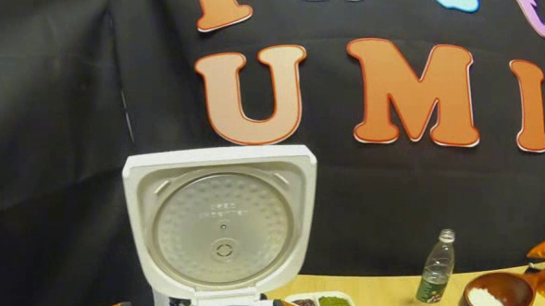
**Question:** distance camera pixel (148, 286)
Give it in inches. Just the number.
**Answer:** 39.8

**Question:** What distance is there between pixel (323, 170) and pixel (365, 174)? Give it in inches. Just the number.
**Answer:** 4.8

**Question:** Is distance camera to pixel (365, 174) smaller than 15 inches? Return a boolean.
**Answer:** False

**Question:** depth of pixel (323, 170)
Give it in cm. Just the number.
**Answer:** 82.9

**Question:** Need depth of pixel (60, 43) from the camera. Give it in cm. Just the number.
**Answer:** 66.1

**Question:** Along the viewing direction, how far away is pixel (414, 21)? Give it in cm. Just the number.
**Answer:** 71.3

